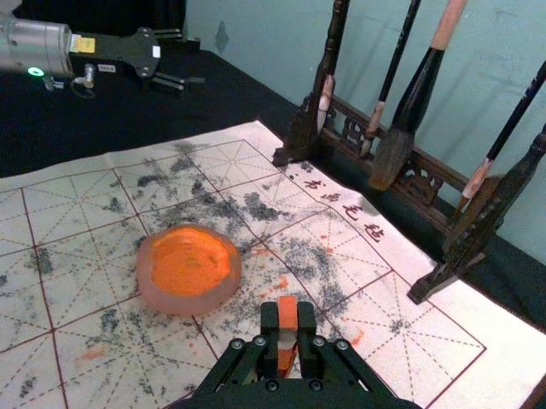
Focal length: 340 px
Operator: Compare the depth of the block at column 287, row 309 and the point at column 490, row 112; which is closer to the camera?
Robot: The block at column 287, row 309.
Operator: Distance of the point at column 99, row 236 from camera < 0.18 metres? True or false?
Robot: False.
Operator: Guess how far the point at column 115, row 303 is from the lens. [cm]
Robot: 28.4 centimetres.
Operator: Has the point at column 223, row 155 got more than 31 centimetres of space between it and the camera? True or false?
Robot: True.
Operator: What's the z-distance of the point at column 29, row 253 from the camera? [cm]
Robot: 31.4 centimetres.
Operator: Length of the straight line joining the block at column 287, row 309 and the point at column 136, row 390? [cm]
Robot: 15.4 centimetres.
